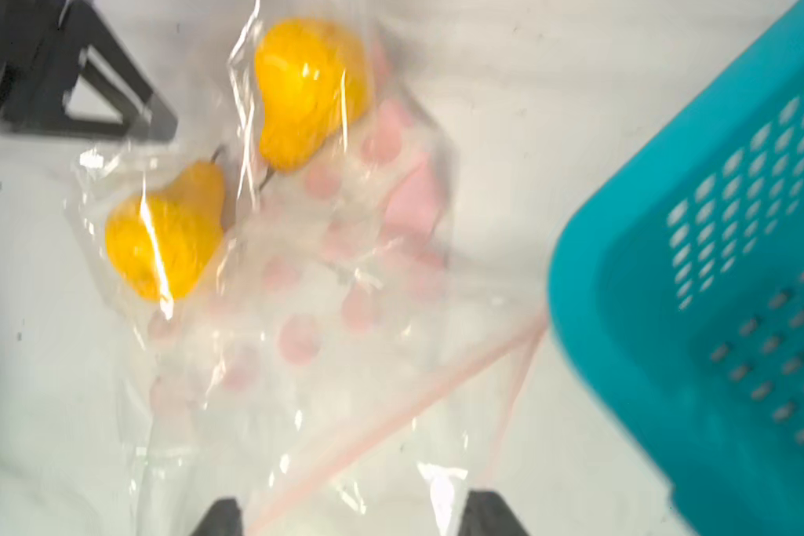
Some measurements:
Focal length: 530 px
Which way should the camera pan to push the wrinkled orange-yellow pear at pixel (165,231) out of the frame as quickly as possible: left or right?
Right
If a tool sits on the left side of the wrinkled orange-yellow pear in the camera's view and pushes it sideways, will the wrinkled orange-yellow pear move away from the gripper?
No
